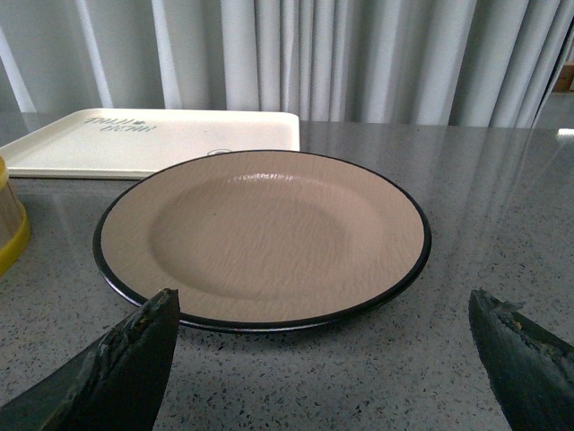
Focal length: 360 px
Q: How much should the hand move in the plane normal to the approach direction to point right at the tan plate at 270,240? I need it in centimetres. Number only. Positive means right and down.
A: [-2.1, 7.9]
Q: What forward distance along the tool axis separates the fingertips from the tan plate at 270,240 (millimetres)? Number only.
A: 151
